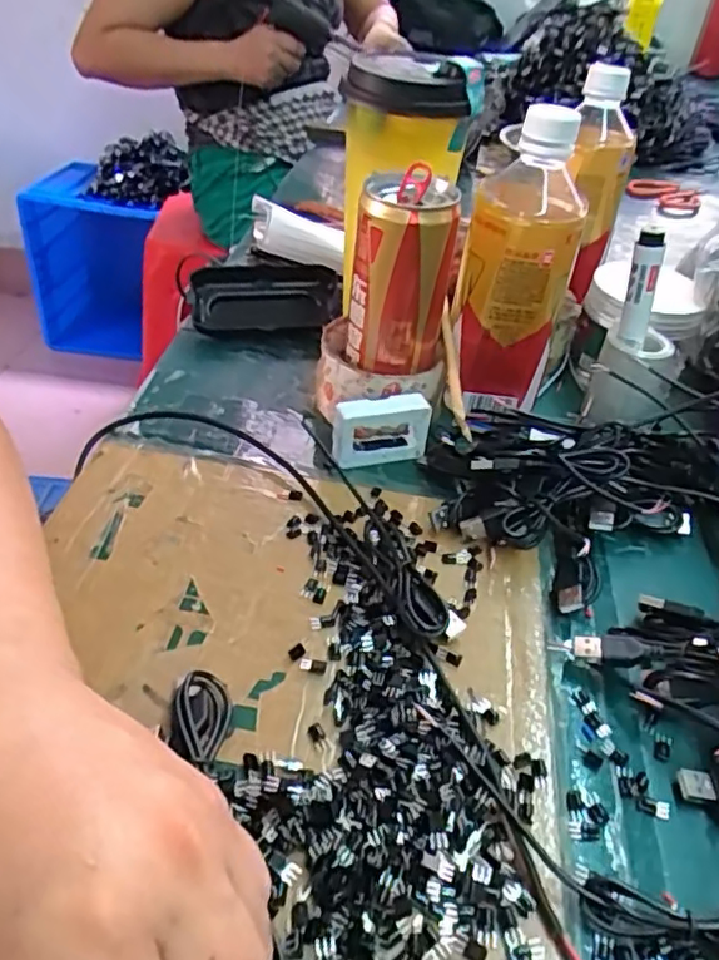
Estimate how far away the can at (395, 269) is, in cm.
42.9
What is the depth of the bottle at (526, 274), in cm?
44.3
